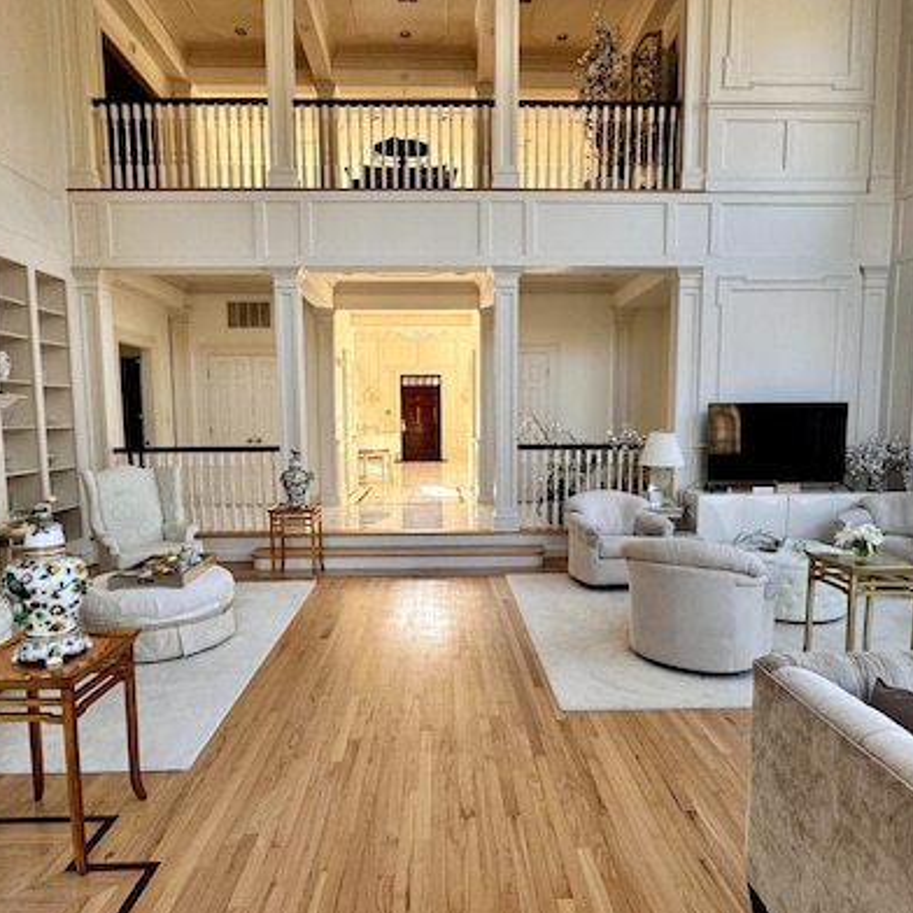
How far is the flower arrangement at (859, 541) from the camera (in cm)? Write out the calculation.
Endpoints: (834, 540), (883, 540)
Physical span ≈ 27.7 cm
Apparent span = 883 - 834 = 49 px
Focal length ≈ 650 px
Depth = focal length * physical span / apparent span = 650 * 27.7 / 49 = 367.4 cm
